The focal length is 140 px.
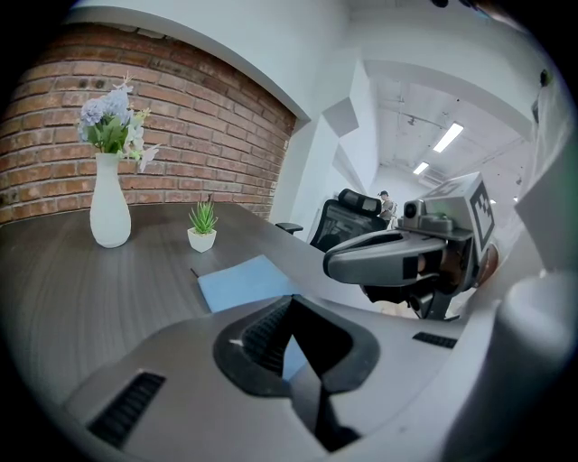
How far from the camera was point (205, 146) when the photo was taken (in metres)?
0.512

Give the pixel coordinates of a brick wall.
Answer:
(163, 134)

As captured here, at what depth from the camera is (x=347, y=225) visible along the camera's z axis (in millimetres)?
1051

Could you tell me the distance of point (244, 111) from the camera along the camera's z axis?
1.833 ft

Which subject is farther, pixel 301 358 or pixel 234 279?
pixel 234 279

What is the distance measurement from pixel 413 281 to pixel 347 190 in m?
1.167

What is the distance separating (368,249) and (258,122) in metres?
0.890

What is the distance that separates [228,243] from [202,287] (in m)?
0.185

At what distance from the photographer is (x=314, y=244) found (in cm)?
109.3

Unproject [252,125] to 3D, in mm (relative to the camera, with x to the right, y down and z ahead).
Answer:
(-213, -599, 640)

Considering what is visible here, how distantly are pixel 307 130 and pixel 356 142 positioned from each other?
1.293 m

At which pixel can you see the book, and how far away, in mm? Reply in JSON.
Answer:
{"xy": [241, 281], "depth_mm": 253}

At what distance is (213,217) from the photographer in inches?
19.73

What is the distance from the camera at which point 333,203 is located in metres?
1.132

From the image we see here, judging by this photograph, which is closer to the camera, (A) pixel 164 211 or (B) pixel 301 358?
(B) pixel 301 358

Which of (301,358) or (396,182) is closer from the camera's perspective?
(301,358)

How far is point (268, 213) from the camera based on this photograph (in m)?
1.092

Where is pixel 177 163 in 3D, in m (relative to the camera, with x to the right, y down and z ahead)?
(-0.483, -0.293, 0.450)

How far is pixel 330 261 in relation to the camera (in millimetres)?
111
